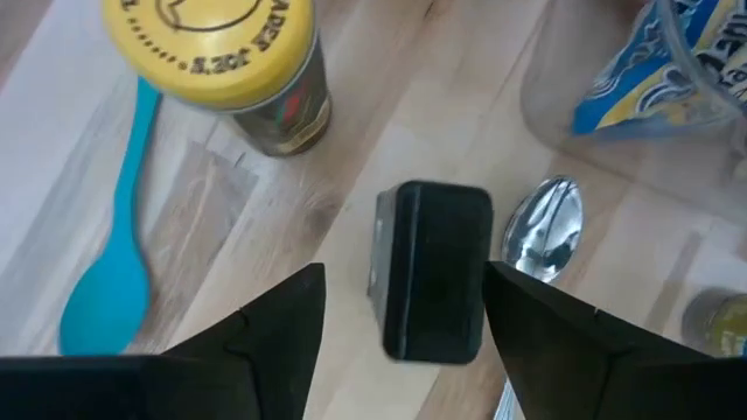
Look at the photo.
Robot, how far are your fingertips from the small dark box located at (434, 216) (millimetres)?
21
Tell the distance of the fingers tips to the blue spatula located at (107, 303). Report lengths in millimetres.
158
Along the hand's own axes, what displacement gets it to the yellow-lidded spice jar located at (227, 53) (millimetres)? Use signs: + is right and up and forward.
(-44, +61, -3)
Align with the metal spoon located at (545, 223): left or right?
right
Along the approach direction, how far is the metal spoon located at (545, 223) past the fingertips (millimetres)?
73
